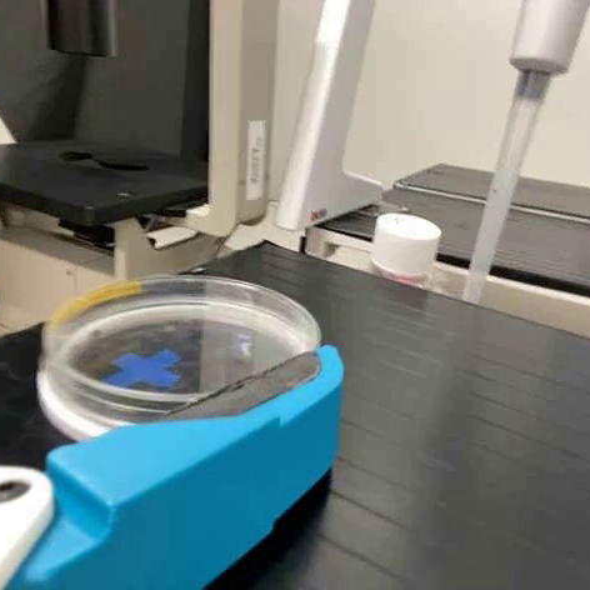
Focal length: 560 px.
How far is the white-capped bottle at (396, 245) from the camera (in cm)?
27.6
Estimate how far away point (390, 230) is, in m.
0.273
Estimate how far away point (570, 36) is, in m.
0.246
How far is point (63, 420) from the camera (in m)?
0.141
